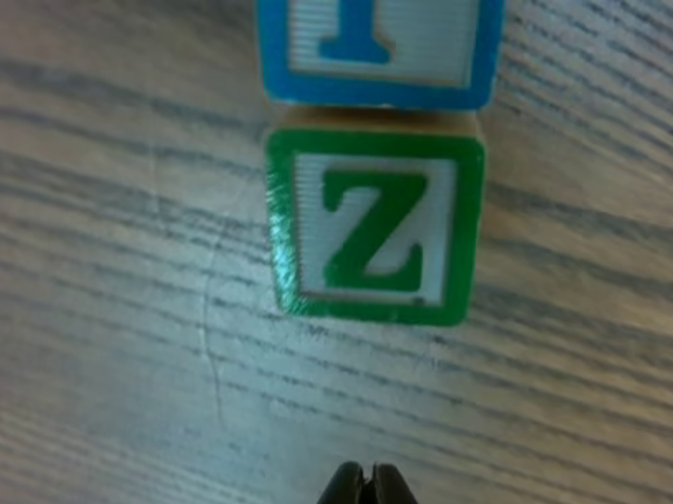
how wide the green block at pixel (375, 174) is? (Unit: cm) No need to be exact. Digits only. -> 3
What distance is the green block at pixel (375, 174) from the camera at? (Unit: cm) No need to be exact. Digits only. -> 7
